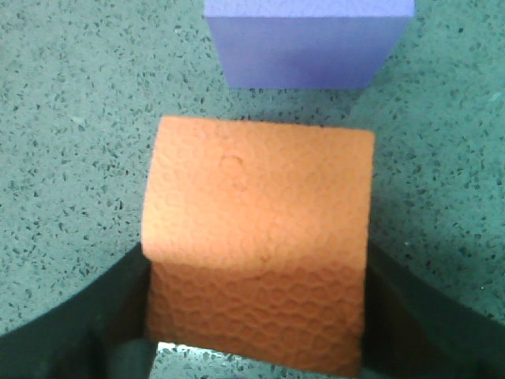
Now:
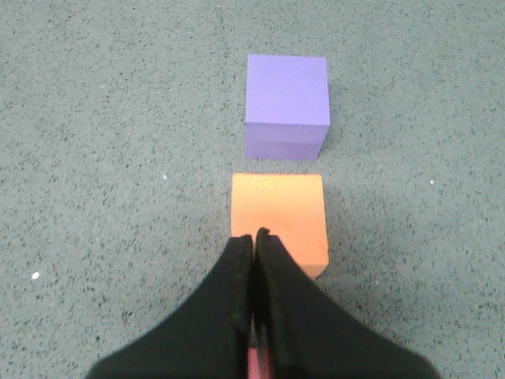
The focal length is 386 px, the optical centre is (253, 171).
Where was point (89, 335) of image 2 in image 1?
out of view
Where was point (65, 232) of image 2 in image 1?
out of view
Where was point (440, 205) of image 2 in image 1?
out of view
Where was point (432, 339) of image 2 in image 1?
out of view
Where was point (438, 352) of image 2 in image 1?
out of view
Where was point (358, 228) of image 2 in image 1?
[446, 226]
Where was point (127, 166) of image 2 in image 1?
[15, 108]
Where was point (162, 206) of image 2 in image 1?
[78, 184]
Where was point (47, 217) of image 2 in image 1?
out of view
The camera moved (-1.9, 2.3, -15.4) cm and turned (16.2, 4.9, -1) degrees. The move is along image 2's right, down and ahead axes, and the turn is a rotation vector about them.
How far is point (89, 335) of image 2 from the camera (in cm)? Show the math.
In image 1: out of view, so can't triangulate
Depth ≈ 27.1 cm
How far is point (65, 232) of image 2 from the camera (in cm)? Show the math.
In image 1: out of view, so can't triangulate
Depth ≈ 30.1 cm
